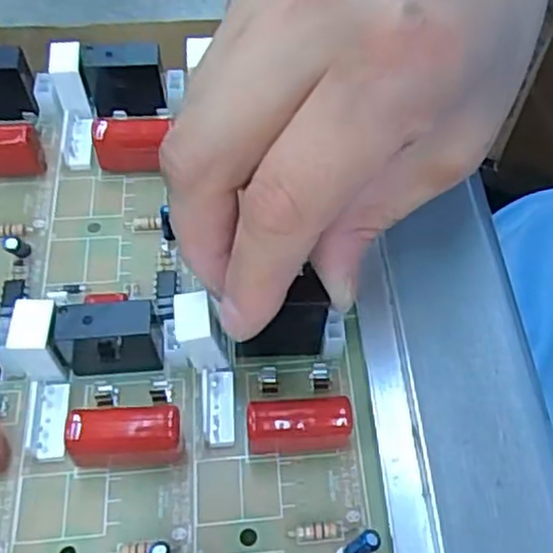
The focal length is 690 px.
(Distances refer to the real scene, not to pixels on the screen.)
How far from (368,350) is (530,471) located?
0.056m

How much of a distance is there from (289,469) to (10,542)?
7.2cm

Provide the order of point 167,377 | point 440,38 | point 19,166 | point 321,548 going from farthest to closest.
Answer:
point 19,166
point 167,377
point 321,548
point 440,38

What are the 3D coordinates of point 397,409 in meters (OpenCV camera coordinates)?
(0.034, 0.037, 0.194)

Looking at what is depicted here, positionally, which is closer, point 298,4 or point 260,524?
point 298,4

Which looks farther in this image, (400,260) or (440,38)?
(400,260)

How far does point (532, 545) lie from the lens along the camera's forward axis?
170mm

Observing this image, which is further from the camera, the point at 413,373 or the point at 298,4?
the point at 413,373

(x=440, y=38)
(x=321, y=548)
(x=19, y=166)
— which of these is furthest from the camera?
(x=19, y=166)

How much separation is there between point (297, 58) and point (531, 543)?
12.8 centimetres

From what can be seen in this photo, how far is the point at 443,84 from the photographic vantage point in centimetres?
13.6

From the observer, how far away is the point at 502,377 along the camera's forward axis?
0.190 meters

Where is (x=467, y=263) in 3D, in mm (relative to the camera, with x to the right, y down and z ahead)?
(59, -4, 211)

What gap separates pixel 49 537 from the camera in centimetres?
18.4

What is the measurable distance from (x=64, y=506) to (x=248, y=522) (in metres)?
0.048

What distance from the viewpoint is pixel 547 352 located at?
0.339 m

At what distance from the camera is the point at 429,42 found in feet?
0.429

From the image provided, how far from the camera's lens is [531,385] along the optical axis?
0.621 ft

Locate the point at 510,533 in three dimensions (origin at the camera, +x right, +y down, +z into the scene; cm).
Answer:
(5.8, 6.3, 17.1)

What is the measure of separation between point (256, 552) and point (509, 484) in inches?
2.61

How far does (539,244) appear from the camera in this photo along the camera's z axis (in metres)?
0.371

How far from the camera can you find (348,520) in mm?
185

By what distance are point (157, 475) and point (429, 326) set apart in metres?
0.085
